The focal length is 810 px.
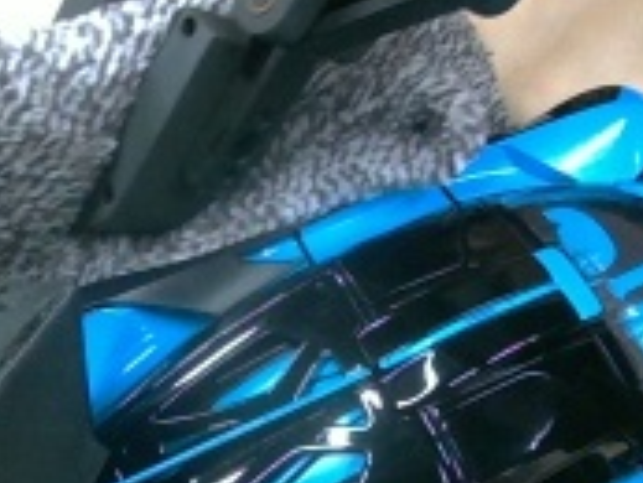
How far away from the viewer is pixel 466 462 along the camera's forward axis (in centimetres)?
9.9

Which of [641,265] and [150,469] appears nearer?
[150,469]

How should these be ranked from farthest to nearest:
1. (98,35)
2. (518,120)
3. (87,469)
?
1. (518,120)
2. (98,35)
3. (87,469)

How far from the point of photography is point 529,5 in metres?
0.191

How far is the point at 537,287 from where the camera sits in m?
0.112

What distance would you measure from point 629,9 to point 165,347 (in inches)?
5.61

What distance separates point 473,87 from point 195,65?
0.052 meters

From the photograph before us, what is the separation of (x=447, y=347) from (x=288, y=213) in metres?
0.035

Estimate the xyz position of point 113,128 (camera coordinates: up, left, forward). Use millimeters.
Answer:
(15, 29, 111)

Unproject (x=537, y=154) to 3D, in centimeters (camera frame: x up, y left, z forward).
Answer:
(1.4, -3.5, 13.5)

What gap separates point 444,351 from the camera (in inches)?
4.14

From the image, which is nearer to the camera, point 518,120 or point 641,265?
point 641,265

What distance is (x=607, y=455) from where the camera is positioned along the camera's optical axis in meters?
0.104

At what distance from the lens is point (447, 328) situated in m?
0.107

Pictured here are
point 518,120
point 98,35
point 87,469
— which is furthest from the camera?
point 518,120

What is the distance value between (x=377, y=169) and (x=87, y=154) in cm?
4.5

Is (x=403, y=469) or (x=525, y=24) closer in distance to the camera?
(x=403, y=469)

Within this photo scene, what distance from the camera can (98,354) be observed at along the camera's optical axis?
105 mm

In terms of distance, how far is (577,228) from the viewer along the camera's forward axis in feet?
0.403

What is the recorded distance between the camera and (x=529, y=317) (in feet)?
0.359

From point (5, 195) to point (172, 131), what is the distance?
0.024 meters

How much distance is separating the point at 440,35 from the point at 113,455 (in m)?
0.083

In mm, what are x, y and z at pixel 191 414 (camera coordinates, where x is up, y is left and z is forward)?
(-22, 16, 101)
